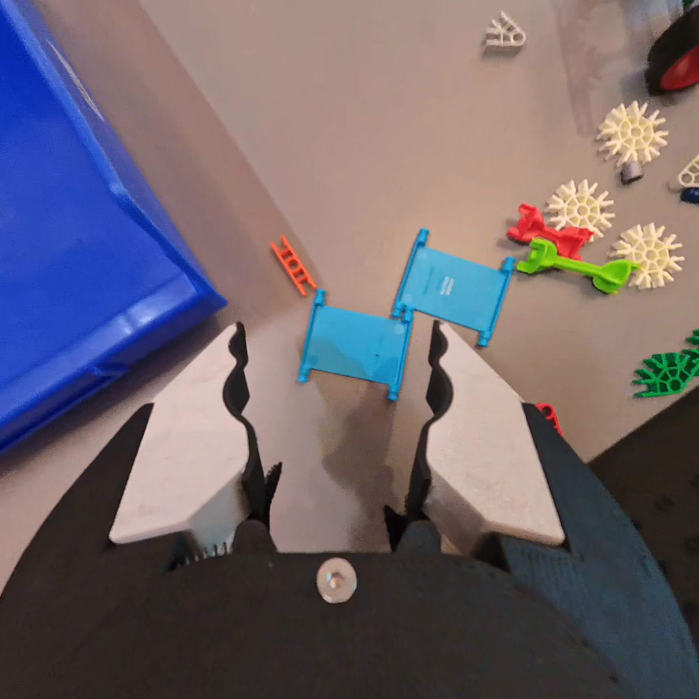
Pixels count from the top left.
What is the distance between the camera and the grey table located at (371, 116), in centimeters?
The camera is 20.4 cm from the grey table located at (371, 116).
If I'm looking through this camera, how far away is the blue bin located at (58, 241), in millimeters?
Approximately 192 mm.
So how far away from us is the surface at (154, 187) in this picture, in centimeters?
I'd estimate 19.8 cm.
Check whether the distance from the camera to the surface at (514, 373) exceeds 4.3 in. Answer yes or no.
Yes.
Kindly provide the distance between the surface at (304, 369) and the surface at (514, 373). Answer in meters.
Estimated: 0.124 m.
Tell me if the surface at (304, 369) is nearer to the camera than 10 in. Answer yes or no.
Yes.
